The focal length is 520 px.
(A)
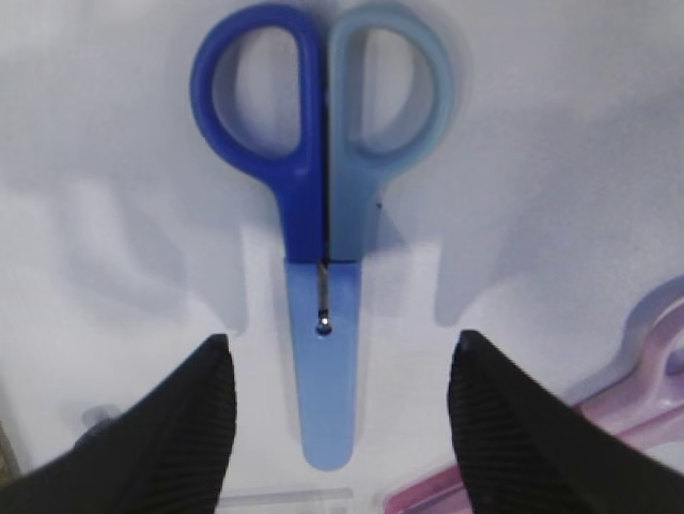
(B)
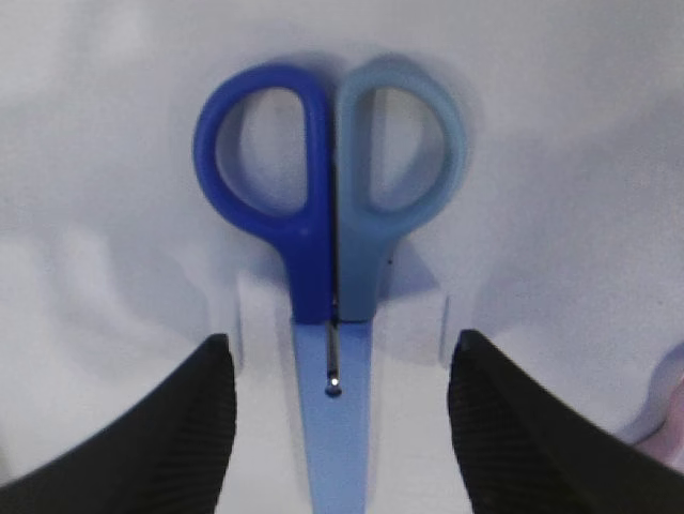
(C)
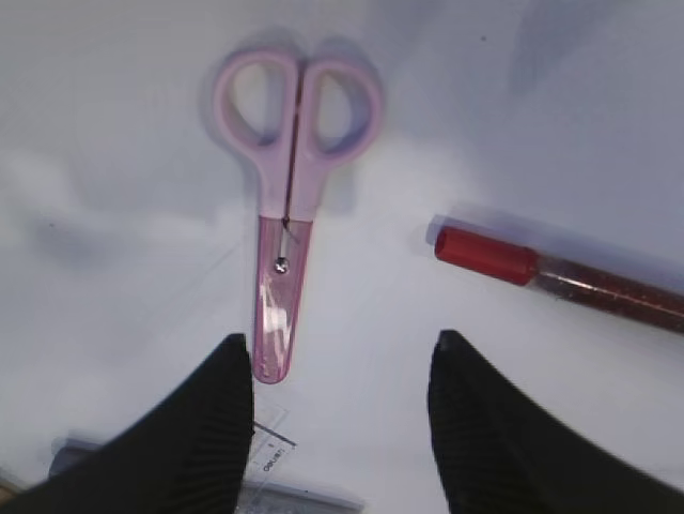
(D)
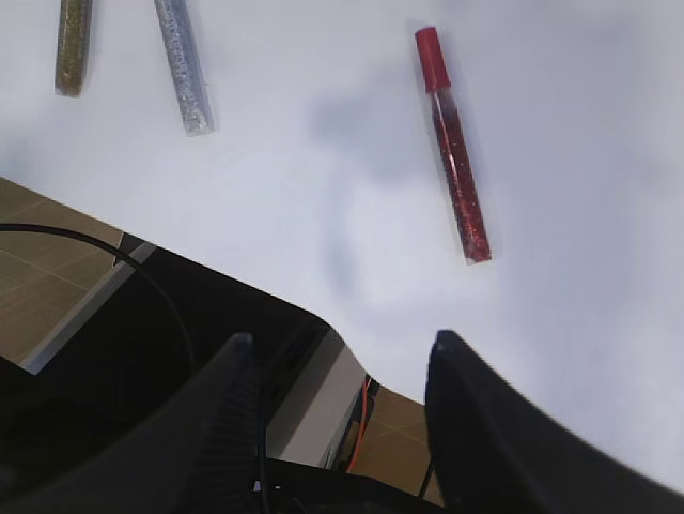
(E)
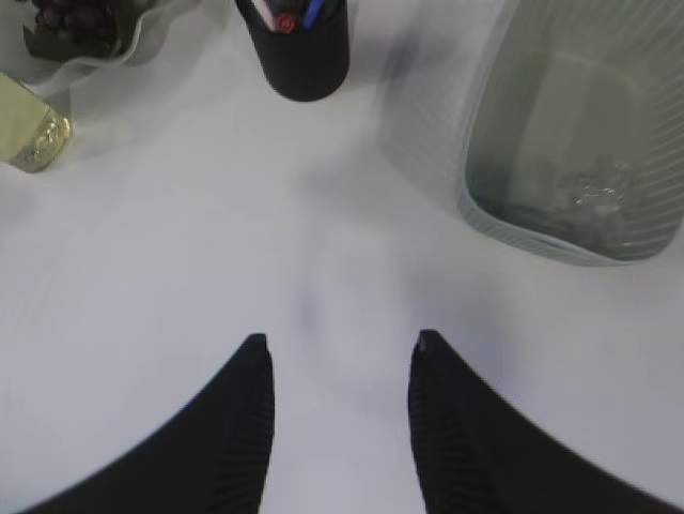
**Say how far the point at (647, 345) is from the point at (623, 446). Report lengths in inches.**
roughly 3.2 in

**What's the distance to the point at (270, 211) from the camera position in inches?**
roughly 18.3 in

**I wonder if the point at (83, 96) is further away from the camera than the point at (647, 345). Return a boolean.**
true

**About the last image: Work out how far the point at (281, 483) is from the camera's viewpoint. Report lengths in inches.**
roughly 16.5 in

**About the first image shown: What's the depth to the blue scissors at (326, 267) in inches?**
roughly 4.8 in

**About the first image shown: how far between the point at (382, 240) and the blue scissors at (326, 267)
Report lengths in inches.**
roughly 0.6 in

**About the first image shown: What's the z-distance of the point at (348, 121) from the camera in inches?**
roughly 4.4 in

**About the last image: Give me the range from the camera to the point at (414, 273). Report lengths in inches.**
roughly 17.6 in

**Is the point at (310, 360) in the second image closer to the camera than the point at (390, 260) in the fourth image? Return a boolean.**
true

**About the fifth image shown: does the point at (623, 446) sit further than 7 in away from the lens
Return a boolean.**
true

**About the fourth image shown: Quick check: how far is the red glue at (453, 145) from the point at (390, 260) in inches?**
roughly 3.0 in

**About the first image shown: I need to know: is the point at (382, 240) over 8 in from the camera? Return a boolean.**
false

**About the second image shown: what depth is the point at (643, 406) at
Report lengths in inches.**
roughly 5.2 in

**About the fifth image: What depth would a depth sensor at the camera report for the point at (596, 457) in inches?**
roughly 16.2 in

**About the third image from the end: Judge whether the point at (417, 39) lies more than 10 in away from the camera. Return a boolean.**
false

